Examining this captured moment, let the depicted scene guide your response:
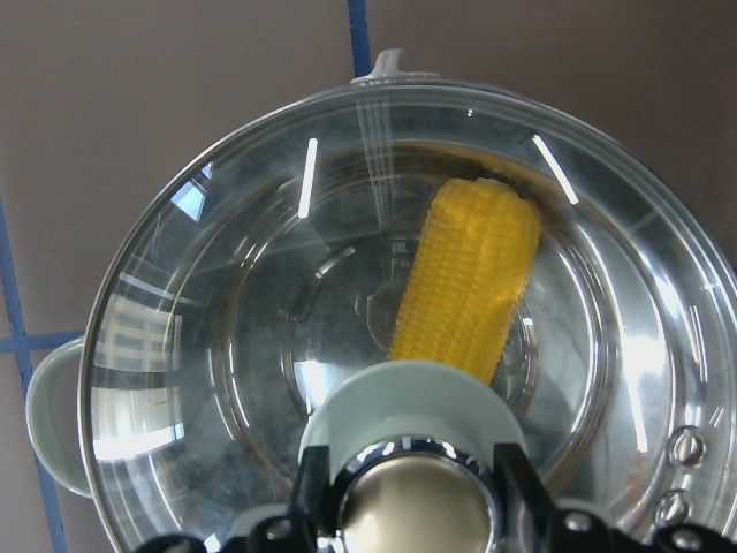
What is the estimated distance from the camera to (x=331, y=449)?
0.148 meters

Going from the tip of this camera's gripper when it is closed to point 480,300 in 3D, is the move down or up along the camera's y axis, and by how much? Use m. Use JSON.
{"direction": "up", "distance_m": 0.049}

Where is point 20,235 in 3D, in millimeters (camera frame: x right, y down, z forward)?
(-224, -24, 334)

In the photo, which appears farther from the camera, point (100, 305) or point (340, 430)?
point (100, 305)

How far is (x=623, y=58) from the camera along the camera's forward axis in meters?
0.293

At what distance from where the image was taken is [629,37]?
29.1 cm

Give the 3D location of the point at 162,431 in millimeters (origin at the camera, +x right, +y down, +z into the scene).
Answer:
(-85, 64, 213)

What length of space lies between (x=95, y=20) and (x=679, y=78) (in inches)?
13.25

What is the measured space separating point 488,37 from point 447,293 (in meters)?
0.160

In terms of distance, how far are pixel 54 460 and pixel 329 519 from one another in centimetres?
15.1

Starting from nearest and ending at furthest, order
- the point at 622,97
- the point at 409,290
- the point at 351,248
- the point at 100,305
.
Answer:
the point at 100,305 → the point at 409,290 → the point at 351,248 → the point at 622,97

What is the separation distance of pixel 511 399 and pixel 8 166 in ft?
1.091

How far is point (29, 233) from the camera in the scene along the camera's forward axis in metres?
0.333

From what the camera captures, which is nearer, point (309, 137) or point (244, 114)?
point (309, 137)

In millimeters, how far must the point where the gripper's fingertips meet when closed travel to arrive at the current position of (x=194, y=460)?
111

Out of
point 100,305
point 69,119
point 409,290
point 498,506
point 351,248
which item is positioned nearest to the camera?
point 498,506

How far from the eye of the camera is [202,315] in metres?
0.225

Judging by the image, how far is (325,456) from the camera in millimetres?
145

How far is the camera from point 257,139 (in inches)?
7.35

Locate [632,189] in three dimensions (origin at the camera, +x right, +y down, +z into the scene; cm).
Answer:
(8.7, -2.8, 18.0)

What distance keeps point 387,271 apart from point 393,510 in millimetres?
169

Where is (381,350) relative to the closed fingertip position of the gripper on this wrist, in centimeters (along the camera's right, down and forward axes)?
(-0.7, -1.7, 13.4)

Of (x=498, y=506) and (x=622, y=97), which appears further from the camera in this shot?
(x=622, y=97)

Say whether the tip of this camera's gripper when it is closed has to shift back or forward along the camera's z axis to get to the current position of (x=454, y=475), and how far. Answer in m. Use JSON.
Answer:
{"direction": "back", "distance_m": 0.031}

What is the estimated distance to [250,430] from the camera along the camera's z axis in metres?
0.268

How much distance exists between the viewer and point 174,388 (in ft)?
0.716

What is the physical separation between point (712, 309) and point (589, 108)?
0.156 metres
